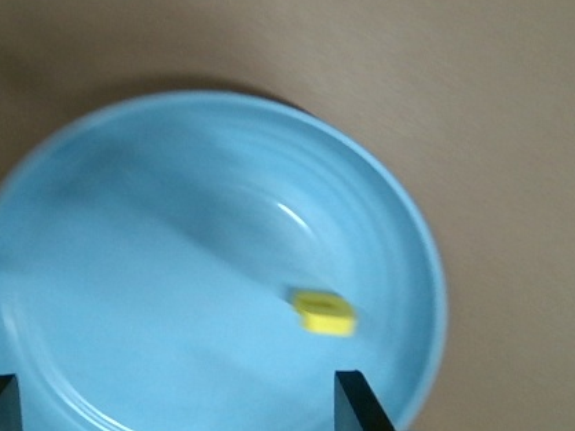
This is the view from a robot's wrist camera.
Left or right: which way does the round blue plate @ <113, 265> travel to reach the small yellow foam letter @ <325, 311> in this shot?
right

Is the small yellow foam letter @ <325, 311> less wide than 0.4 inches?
no

